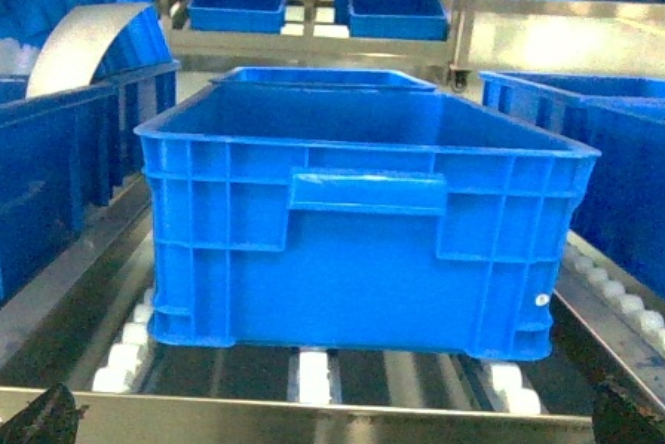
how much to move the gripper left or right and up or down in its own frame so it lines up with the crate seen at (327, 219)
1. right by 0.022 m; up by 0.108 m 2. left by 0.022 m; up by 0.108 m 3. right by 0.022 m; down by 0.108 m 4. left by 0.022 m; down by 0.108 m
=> 3
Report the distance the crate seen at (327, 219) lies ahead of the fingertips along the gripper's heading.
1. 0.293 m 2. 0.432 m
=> 1
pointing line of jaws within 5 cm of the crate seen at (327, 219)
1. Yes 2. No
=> 2
